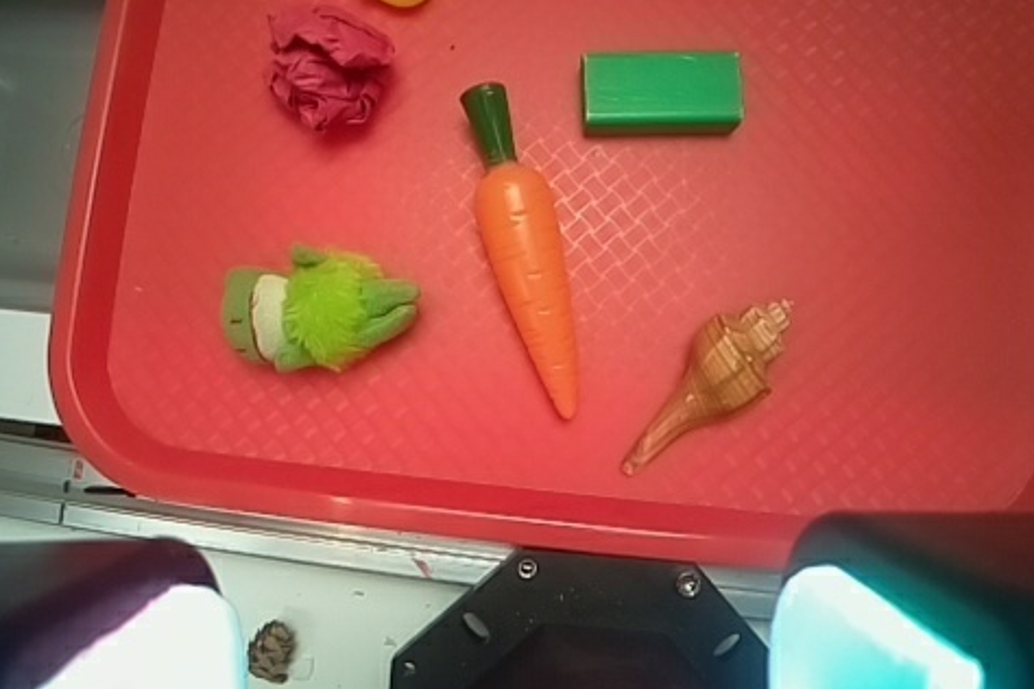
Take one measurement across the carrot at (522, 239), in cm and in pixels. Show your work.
Physical span: about 13.4 cm
Endpoints: (484, 86), (567, 420)
Apparent span = sqrt((567 - 484)^2 + (420 - 86)^2) = 344 px
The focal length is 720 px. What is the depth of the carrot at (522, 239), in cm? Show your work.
Distance from the camera = focal length * physical span / apparent span = 720 * 13.4 / 344 = 28.0 cm
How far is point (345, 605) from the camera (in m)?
0.297
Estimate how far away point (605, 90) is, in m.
0.287
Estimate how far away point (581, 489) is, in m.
0.286
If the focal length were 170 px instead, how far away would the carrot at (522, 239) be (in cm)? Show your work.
Distance from the camera = focal length * physical span / apparent span = 170 * 13.4 / 344 = 6.6 cm
